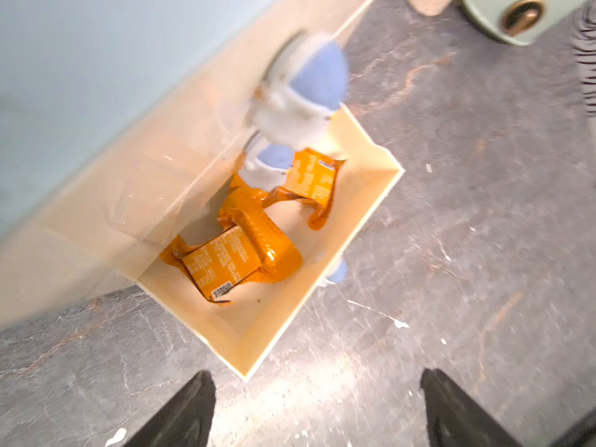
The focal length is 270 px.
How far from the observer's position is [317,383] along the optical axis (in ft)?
0.701

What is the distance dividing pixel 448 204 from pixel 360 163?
0.126m

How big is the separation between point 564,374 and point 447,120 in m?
0.327

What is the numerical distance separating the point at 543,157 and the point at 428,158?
200 mm

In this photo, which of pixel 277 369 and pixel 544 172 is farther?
pixel 544 172

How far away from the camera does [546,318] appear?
305mm

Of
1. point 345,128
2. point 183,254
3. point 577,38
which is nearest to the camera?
point 183,254

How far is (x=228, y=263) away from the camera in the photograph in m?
0.184

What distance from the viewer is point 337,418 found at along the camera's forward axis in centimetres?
21.6

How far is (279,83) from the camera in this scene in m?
0.071

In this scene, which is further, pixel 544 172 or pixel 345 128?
pixel 544 172

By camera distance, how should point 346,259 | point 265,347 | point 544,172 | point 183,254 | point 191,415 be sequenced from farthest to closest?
1. point 544,172
2. point 346,259
3. point 183,254
4. point 265,347
5. point 191,415

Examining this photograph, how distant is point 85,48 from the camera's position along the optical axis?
41 millimetres

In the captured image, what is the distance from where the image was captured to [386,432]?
22.7 centimetres

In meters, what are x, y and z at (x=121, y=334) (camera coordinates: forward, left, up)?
(0.180, 0.112, -0.067)

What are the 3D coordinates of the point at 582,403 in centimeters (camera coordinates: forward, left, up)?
(31.0, -36.4, -21.5)

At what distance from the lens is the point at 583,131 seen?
1.213 ft

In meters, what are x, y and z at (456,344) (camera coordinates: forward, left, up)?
(0.259, -0.162, -0.116)

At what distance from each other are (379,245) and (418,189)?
0.073 m

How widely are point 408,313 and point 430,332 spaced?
0.103 ft

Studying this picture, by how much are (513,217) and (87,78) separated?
15.47 inches

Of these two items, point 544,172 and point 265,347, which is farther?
point 544,172

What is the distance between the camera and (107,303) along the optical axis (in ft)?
0.588
